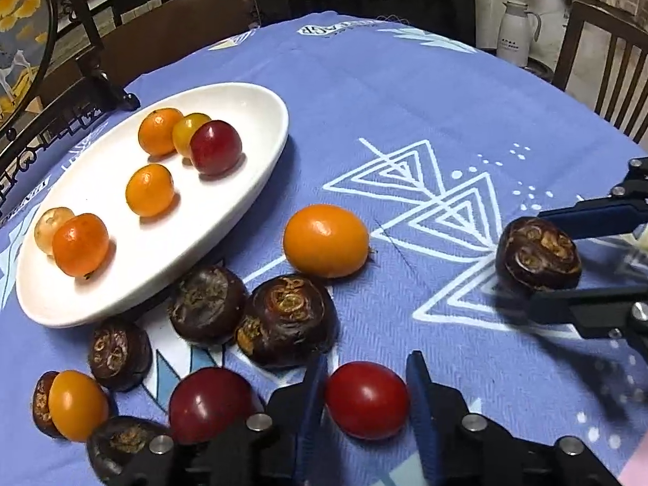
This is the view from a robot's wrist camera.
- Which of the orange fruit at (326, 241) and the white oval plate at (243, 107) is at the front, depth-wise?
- the orange fruit
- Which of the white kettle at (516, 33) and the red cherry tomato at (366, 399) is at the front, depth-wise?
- the red cherry tomato
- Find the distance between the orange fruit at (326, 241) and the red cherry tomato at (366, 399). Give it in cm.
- 7.0 centimetres
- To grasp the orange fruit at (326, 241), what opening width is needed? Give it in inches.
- 1.6 inches
